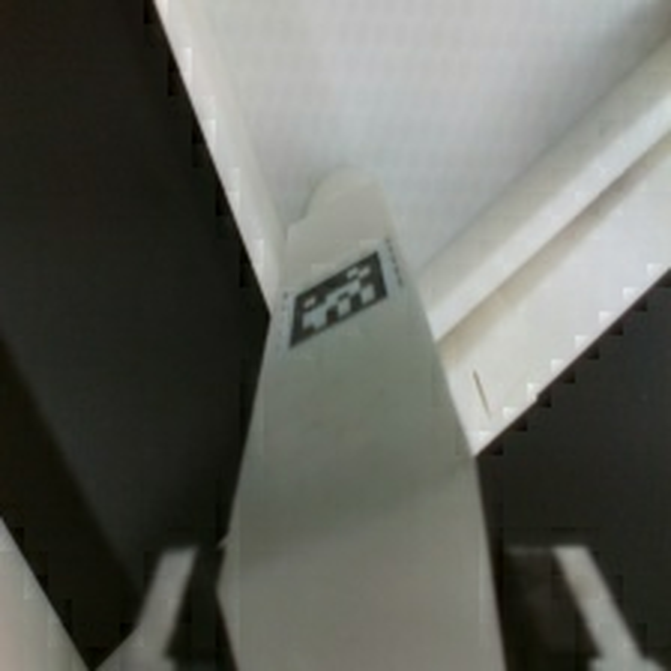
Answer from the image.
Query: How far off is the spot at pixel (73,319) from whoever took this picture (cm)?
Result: Roughly 18.5 cm from the viewpoint.
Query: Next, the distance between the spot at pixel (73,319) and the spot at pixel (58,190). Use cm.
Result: About 2.8 cm apart.
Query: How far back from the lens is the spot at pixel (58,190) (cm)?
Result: Somewhere near 17.6 cm.
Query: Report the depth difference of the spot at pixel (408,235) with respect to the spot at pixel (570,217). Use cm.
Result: The spot at pixel (408,235) is farther by 2.8 cm.
